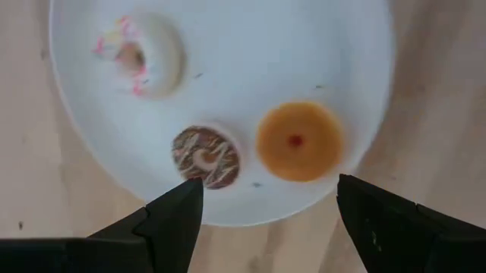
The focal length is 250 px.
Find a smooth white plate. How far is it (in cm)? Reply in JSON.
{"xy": [272, 49], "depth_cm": 14.0}
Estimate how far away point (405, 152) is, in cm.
15.1
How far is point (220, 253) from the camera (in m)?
0.22
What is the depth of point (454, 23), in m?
0.12
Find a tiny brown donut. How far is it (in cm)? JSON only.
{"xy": [205, 152], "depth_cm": 16.0}
